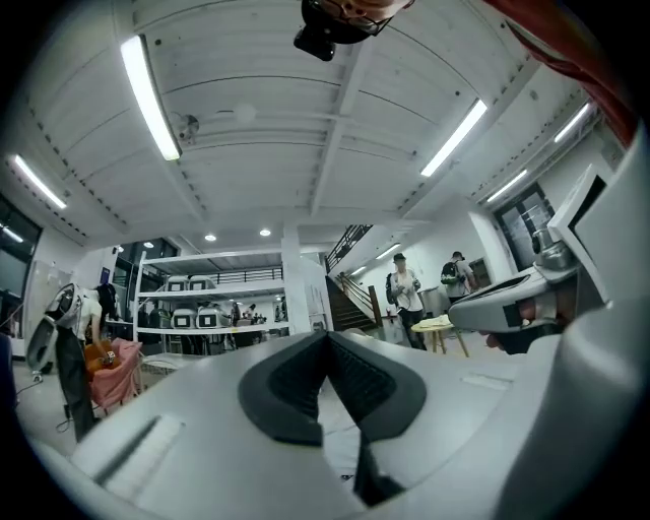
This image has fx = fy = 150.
From where this photo was taken, how far away is point (x=394, y=196)? Give it in meters. -> 2.73 m
Check whether the distance from the camera to point (x=280, y=200) exceeds 4.2 m. Yes or no? -> No
Looking at this photo, what's the depth of point (x=303, y=185)? Give it in meters. -> 2.17 m
What is the depth value of point (x=218, y=160)? Give it in meters. -> 1.43 m
i need the depth for point (x=406, y=168)
Give it in meters. -> 2.08 m
